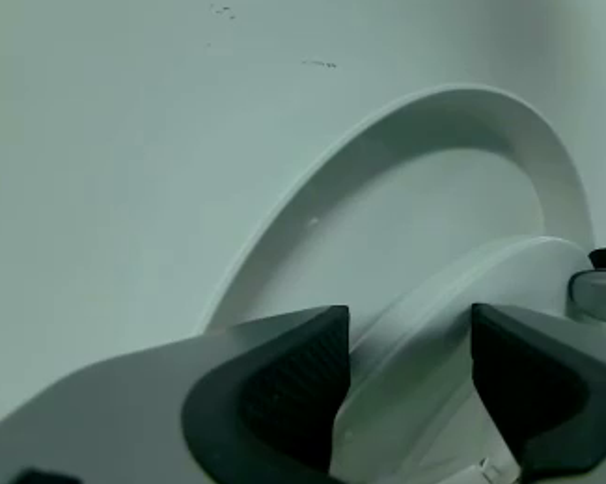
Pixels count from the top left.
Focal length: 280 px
Give me the depth of point (x=179, y=73). Report lengths in centimetres. Tell me briefly.
Answer:
Depth: 12.6 cm.
Give me the range from the camera to point (x=368, y=66). Report lengths in centimetres. Tell me briefly.
Answer:
I'd say 14.5 cm.
How far is point (x=448, y=73) from where the picture was taken, in centimetres? Tell me briefly.
Answer:
Roughly 15.8 cm from the viewpoint.
Tell which is farther away: point (x=489, y=228) or point (x=260, y=289). Tell me briefly.
Answer:
Point (x=489, y=228), it's more distant.
Find the depth of point (x=316, y=36). Report lengths in centimetres. Tell me briefly.
Answer:
Somewhere near 13.3 cm.
Based on this photo, what's the distance between point (x=179, y=73) and point (x=260, y=289), in centimetres? Tell me briefly.
Answer:
approx 11.6 cm
